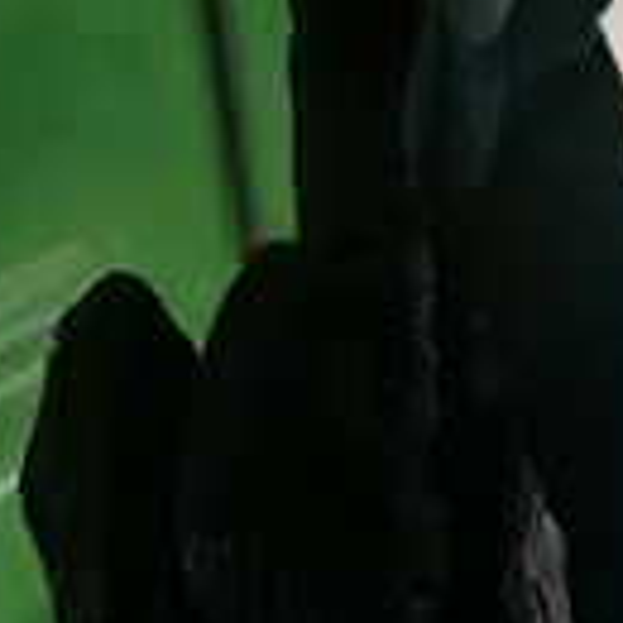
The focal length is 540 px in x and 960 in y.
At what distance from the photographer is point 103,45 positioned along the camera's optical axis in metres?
1.118

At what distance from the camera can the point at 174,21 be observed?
3.867 feet

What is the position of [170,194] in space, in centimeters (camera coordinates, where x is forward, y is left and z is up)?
(120.6, 31.4, 14.6)

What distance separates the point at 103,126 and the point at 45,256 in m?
0.190

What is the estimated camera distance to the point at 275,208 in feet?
4.312

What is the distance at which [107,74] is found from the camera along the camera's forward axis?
1128 mm

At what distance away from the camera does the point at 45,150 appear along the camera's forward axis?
1092 millimetres

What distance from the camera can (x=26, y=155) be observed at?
1078 millimetres

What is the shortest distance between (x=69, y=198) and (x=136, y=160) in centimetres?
14.3

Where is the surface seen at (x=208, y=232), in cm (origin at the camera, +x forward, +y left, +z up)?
(125.0, 23.7, 10.2)

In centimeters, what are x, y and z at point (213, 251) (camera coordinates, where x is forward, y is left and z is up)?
(126.0, 22.8, 7.8)

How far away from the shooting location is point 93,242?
3.765ft

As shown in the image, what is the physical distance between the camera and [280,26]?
1.296 meters

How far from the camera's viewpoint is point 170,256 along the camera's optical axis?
3.997 feet
